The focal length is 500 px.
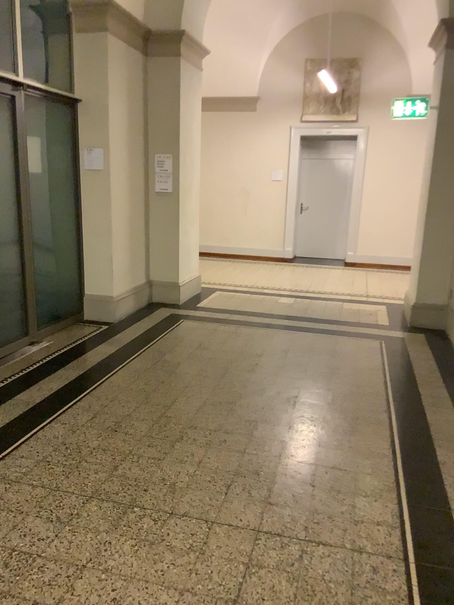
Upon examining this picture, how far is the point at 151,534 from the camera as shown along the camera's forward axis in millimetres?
2127

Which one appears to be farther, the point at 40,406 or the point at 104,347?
the point at 104,347

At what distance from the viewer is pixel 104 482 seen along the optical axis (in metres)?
2.47

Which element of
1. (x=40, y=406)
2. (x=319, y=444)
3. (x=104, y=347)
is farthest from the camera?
(x=104, y=347)

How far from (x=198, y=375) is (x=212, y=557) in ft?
6.23

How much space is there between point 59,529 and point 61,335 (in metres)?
2.73

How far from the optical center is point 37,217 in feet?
14.6

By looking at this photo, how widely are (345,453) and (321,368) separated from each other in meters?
1.29

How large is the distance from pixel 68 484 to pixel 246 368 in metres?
1.86

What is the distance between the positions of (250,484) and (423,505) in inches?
32.4

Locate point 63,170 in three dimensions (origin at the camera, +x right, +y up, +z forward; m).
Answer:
(-1.55, 1.20, 4.82)

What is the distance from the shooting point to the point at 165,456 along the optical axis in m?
2.73

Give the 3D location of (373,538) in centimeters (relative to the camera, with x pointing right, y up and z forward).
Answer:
(63, -103, 214)

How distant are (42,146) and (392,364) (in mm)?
3561

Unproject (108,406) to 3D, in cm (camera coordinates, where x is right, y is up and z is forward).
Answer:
(-77, -73, 330)

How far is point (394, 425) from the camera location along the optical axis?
124 inches

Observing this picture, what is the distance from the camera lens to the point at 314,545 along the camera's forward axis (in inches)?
82.2

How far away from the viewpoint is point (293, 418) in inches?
127

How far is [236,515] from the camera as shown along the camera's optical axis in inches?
89.3

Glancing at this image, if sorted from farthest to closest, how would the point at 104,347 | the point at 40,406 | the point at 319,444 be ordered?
the point at 104,347
the point at 40,406
the point at 319,444

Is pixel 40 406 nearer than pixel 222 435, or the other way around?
pixel 222 435

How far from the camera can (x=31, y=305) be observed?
4465 millimetres
